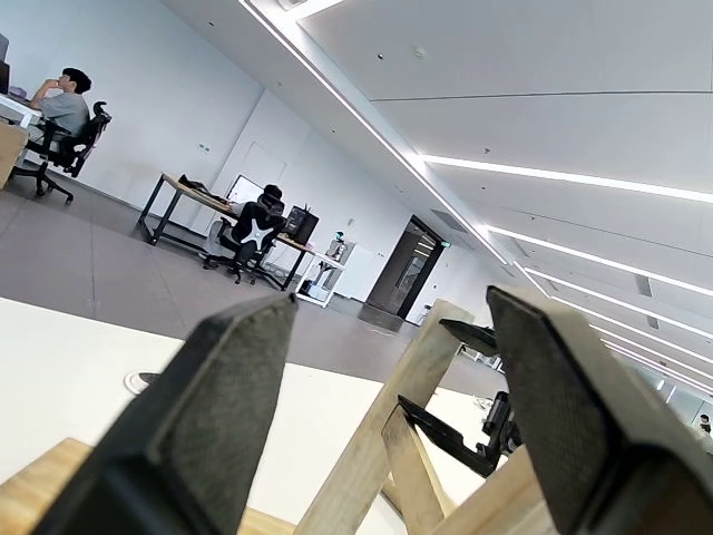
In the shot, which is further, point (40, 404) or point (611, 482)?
point (40, 404)

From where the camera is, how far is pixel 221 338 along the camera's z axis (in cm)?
6.4

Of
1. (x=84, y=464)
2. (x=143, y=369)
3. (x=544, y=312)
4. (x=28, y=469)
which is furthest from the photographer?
(x=143, y=369)

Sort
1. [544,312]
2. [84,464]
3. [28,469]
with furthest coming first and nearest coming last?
1. [28,469]
2. [544,312]
3. [84,464]

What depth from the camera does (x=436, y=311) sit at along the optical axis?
275 mm

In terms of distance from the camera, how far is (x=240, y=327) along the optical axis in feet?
0.224

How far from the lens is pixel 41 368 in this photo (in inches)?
12.60

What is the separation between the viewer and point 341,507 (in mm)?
265

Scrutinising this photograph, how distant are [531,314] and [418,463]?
0.188 metres

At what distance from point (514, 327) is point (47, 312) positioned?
527mm

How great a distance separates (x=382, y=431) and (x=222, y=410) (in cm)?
22.4

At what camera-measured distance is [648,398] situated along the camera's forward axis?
2.04 inches

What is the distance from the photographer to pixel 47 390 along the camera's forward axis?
301 mm

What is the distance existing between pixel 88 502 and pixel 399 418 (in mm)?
232

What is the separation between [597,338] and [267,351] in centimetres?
6.9

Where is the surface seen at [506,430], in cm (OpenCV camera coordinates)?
(10.7, 12.2, 28.3)

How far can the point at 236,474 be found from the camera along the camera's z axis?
0.065 m

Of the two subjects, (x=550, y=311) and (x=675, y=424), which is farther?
(x=550, y=311)

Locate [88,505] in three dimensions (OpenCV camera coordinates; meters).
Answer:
(-0.038, 0.029, 0.044)

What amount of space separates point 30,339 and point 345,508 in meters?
0.363

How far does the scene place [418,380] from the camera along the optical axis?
0.892ft

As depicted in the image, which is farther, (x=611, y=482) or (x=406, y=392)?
(x=406, y=392)

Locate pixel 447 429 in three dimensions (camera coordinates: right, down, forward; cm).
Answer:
(5.2, 10.8, 25.2)
